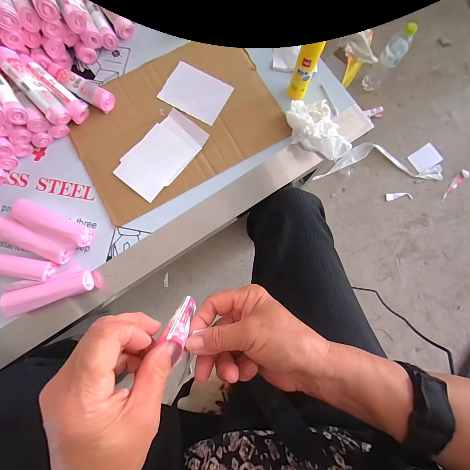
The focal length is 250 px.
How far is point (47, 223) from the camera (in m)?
0.358
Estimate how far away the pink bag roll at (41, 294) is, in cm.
35.6
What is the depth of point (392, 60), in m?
0.801
